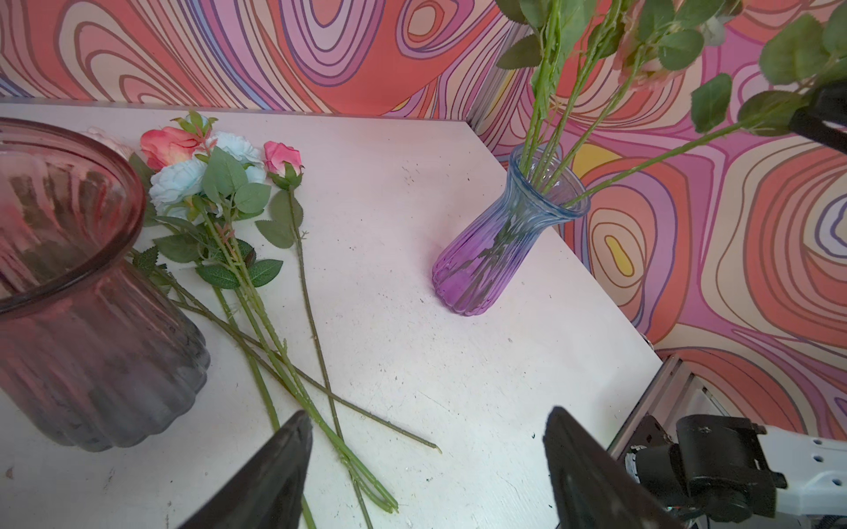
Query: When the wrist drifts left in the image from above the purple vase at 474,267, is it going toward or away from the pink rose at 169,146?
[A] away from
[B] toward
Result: [B]
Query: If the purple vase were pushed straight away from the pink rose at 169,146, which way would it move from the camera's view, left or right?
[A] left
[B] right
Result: [B]
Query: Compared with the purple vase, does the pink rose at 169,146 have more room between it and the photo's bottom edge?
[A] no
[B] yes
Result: [B]
